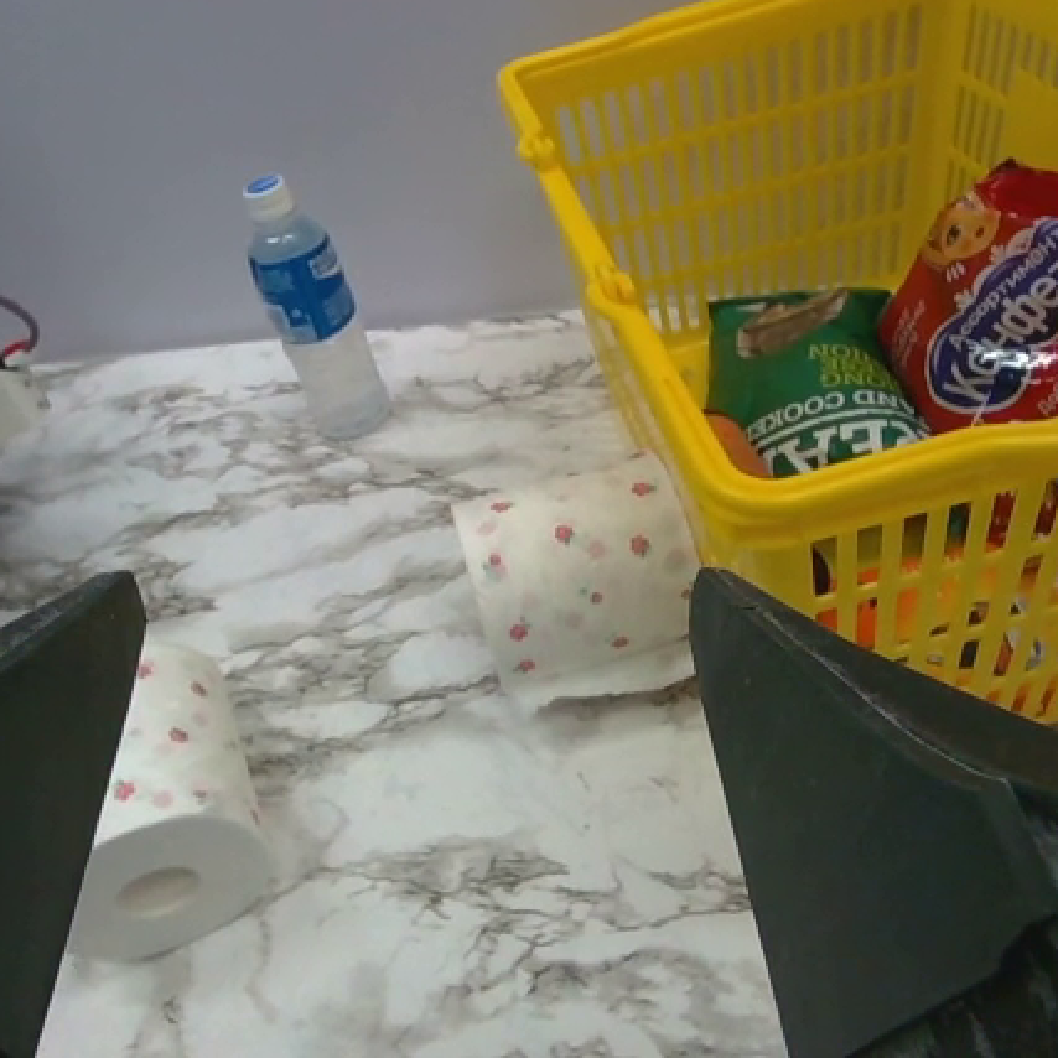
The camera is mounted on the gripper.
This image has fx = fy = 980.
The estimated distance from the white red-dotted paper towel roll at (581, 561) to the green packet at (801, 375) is 7.9 in.
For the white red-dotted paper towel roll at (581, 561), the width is 4.4 in.
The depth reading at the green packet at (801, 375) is 23.1 in.
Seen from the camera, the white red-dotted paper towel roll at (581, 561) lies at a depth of 19.5 in.
